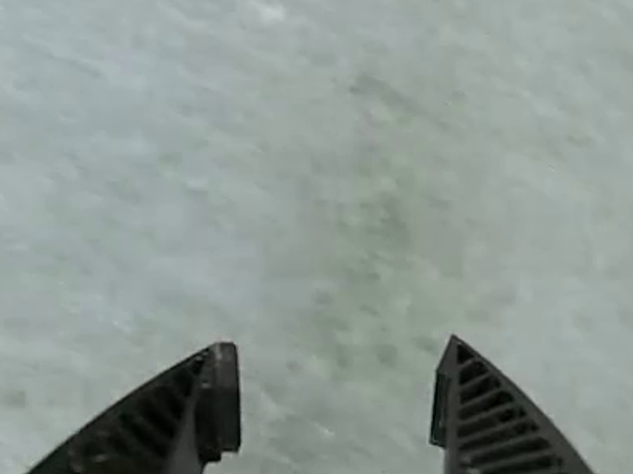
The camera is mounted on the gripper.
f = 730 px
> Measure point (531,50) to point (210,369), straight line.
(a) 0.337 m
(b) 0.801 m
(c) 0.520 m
(a) 0.337 m
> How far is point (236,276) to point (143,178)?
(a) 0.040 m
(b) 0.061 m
(b) 0.061 m
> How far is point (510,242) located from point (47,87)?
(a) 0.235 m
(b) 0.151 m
(a) 0.235 m
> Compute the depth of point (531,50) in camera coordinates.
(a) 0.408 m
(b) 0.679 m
(a) 0.408 m
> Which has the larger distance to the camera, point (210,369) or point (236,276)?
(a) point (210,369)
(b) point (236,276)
(b) point (236,276)
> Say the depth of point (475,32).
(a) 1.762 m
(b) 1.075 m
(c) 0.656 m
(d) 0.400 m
(d) 0.400 m
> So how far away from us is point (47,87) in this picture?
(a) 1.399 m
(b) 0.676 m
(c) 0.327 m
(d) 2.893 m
(c) 0.327 m
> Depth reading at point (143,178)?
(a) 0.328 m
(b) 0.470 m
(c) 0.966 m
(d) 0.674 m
(a) 0.328 m
